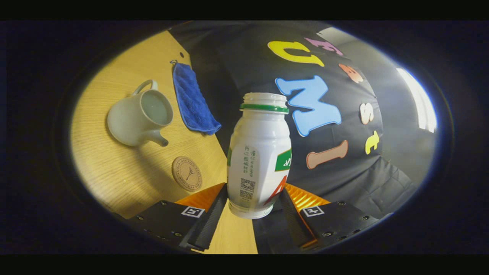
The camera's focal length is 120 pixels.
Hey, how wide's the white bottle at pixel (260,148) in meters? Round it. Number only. 0.06
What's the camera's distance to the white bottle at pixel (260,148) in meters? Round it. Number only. 0.09
